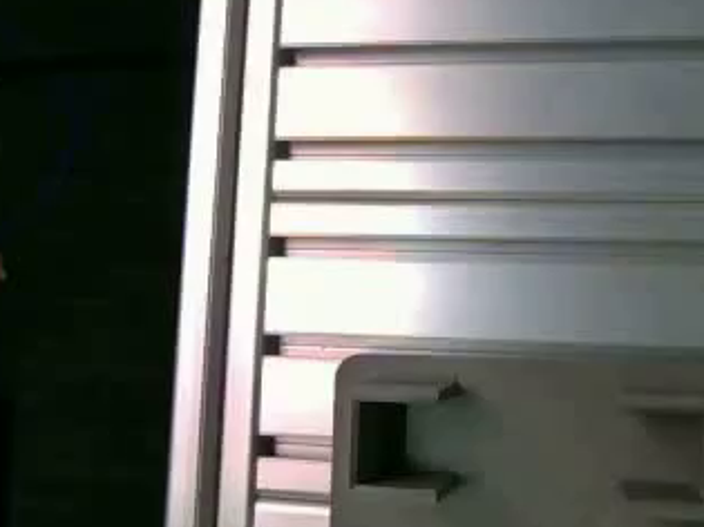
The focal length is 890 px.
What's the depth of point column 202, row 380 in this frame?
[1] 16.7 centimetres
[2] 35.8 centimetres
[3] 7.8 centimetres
[2] 35.8 centimetres

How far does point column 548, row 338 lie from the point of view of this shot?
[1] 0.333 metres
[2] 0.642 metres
[1] 0.333 metres

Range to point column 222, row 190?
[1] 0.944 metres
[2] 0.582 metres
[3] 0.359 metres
[3] 0.359 metres

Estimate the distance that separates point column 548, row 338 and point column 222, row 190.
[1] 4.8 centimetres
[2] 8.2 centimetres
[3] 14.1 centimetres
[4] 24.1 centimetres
[3] 14.1 centimetres

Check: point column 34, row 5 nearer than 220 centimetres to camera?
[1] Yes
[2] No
[1] Yes

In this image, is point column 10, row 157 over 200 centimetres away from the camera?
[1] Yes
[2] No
[2] No

